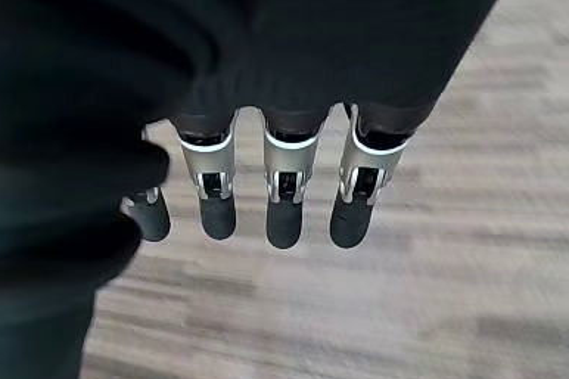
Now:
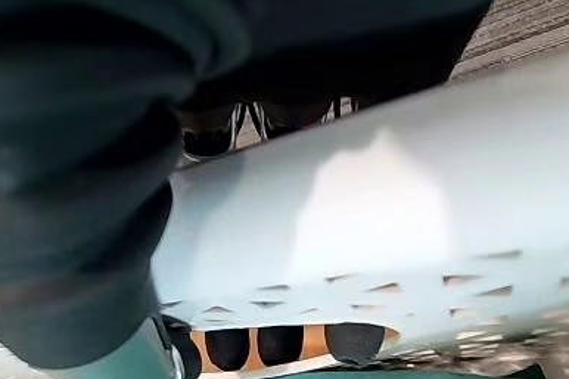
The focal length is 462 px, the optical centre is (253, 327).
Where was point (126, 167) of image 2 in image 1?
on the gripper
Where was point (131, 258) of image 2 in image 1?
on the gripper
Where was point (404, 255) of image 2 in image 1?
out of view
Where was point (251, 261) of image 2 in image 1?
out of view
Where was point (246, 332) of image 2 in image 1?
out of view
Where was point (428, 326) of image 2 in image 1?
out of view
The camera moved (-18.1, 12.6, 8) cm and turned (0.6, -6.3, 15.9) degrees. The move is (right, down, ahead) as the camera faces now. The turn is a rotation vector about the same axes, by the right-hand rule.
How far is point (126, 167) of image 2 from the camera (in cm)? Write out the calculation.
Match in image 1: it moves with the camera, so can't triangulate
Estimated depth ≈ 5.2 cm
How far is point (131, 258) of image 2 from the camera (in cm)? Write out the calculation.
Match in image 1: it moves with the camera, so can't triangulate
Estimated depth ≈ 6.2 cm
